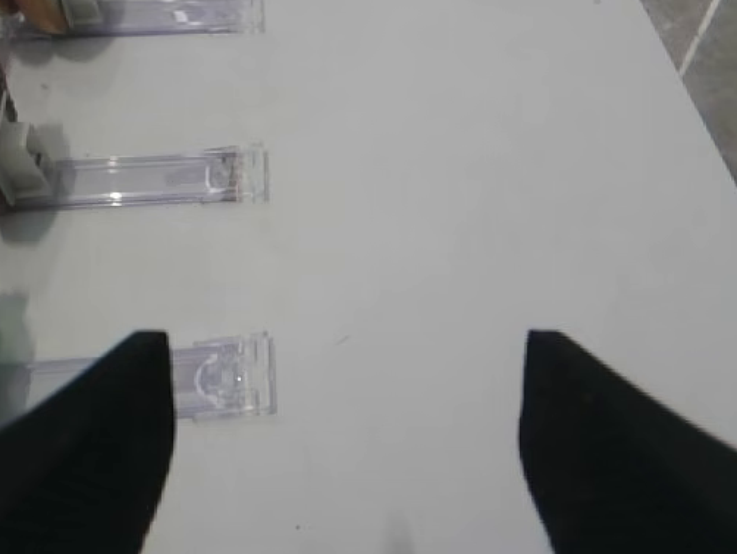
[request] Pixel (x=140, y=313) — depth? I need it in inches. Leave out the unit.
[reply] 14
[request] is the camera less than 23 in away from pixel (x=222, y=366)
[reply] Yes
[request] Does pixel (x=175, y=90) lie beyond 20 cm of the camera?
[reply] Yes
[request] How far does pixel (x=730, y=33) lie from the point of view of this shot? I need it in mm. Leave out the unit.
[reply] 1690
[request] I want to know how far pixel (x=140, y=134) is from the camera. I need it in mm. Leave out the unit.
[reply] 425
